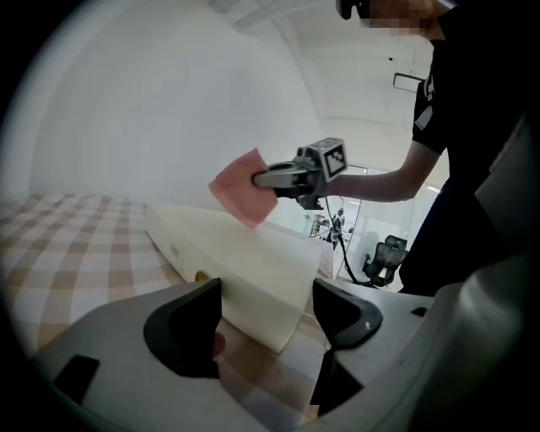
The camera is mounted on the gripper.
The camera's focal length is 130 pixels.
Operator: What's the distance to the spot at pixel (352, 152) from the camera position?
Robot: About 2590 mm
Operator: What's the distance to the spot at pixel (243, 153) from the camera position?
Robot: About 746 mm
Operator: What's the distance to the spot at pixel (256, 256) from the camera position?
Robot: About 126 mm
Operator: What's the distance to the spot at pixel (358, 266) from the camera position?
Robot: About 3011 mm
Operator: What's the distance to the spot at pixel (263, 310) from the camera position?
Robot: About 79 mm
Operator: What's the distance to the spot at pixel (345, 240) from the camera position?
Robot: About 3252 mm
